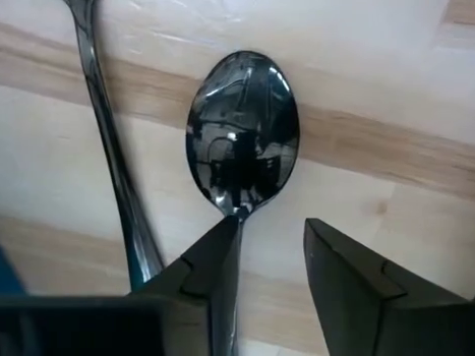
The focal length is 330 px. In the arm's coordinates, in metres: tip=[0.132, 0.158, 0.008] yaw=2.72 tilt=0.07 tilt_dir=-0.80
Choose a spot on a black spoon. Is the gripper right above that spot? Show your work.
Black spoon: pixel (242, 131)
Going straight down, the gripper lands at: (272, 201)
Offset right in the image ≈ -0.012 m
Offset up in the image ≈ 0.031 m
Image right, in the arm's axes = (cos(yaw), sin(yaw)) = (cos(2.72), sin(2.72)) = (-0.912, 0.409)
Image up, in the arm's axes = (-sin(yaw), cos(yaw)) = (-0.409, -0.912)
Move = offset right × image right + offset up × image up = -0.012 × (-0.912, 0.409) + 0.031 × (-0.409, -0.912) = (-0.002, -0.033) m
Goal = tip + move = (0.132, 0.158) + (-0.002, -0.033) = (0.130, 0.125) m
Length of the move = √((-0.002)² + (-0.033)²) = 0.033 m
Lined up (within 0.02 m)? 0.033 ≥ 0.02, so no
